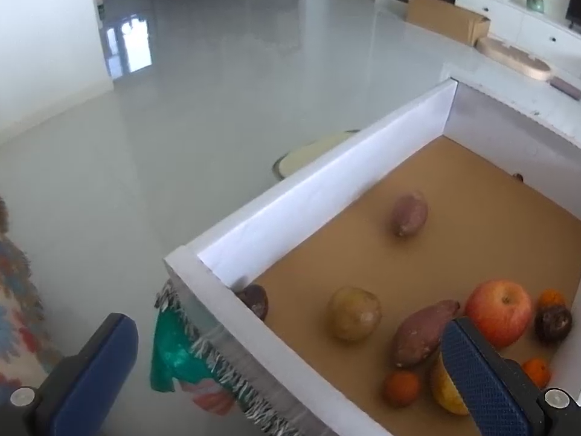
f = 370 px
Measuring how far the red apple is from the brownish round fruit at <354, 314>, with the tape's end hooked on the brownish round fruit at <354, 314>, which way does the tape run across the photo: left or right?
right

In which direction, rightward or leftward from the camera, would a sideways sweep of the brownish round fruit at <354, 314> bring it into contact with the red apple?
rightward

